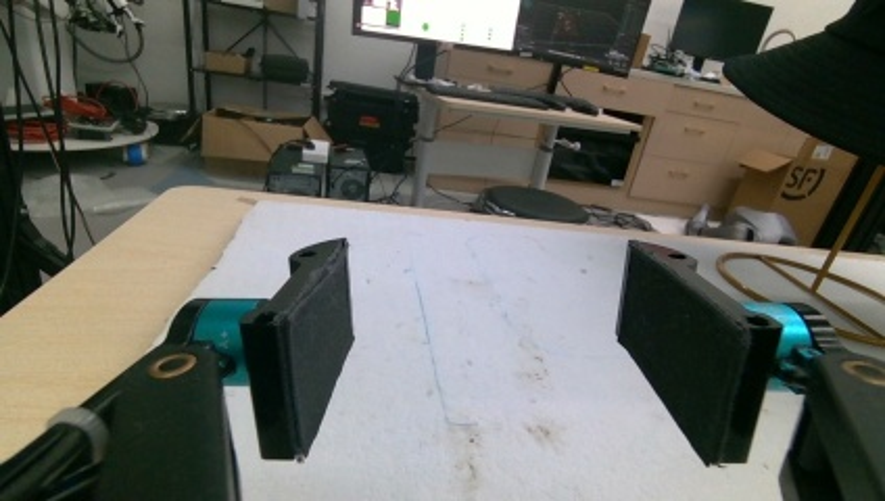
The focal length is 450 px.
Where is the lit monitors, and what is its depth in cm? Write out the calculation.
Location: (501, 21)
Edge pixels: (355, 25), (516, 25)
Apparent size = 516 - 355 = 161 px
Actual size ≈ 60.0 cm
Distance = focal length · actual size / apparent size = 450 · 60.0 / 161 = 167.7 cm
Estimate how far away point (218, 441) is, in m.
0.050
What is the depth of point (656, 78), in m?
2.591
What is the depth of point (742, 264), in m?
0.459
